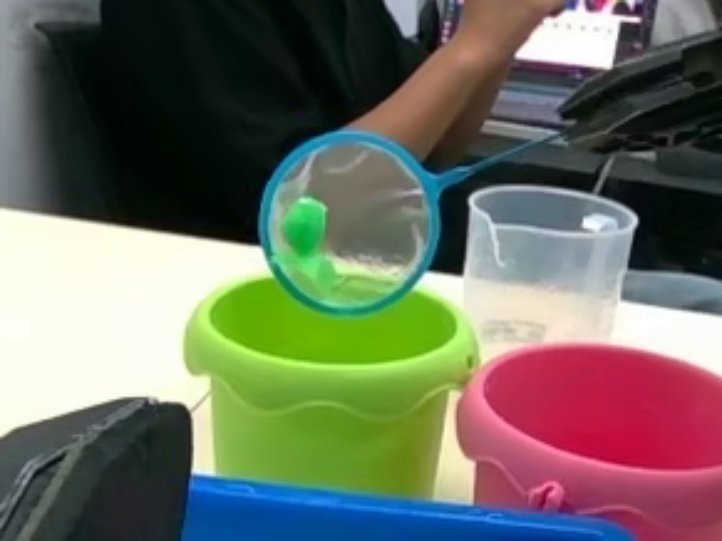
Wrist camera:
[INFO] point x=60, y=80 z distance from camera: 104 cm
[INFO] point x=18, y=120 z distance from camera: 98 cm
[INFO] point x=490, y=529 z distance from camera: 28 cm
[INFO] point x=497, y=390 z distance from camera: 36 cm
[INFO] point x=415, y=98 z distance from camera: 97 cm
